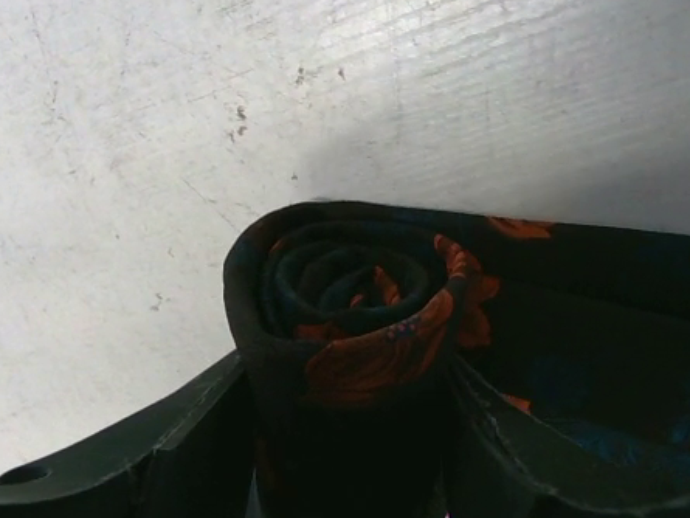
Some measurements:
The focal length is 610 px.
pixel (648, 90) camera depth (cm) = 13.5
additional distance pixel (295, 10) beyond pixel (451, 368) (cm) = 3.8
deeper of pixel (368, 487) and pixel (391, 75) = pixel (391, 75)
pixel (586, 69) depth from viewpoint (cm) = 13.9
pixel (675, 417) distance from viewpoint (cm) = 14.3
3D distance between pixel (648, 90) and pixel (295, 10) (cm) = 9.0
